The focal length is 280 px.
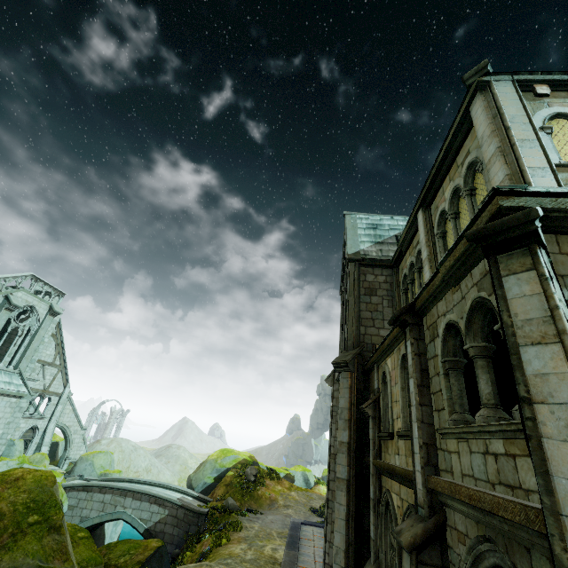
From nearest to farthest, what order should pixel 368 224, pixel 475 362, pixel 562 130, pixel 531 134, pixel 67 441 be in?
pixel 475 362, pixel 531 134, pixel 562 130, pixel 368 224, pixel 67 441

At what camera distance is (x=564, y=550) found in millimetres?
2314

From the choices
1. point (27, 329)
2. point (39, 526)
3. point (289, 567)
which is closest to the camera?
point (39, 526)

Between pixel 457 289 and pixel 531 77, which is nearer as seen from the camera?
pixel 457 289

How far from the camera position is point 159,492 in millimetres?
20859

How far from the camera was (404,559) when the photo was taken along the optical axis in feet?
16.5

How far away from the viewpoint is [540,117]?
259 inches

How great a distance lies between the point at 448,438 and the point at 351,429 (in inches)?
280

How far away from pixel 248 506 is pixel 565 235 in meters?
26.5

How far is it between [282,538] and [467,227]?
68.7 ft

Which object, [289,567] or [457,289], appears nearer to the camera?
[457,289]

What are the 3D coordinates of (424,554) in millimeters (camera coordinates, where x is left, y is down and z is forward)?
(-2331, 4479, 4707)

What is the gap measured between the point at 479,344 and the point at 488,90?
666 cm

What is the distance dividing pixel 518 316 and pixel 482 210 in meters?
1.66

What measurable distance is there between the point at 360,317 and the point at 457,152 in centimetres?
787

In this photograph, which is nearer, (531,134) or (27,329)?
(531,134)

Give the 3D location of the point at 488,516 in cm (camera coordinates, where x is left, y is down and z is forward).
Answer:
(-260, 295, 361)

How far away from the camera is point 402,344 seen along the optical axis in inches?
323

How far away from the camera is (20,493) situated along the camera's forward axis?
9367 millimetres

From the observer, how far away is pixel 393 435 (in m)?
8.28

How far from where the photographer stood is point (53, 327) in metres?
26.1

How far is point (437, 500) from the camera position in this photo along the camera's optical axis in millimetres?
5035

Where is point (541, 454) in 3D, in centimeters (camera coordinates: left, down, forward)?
(-238, 158, 262)
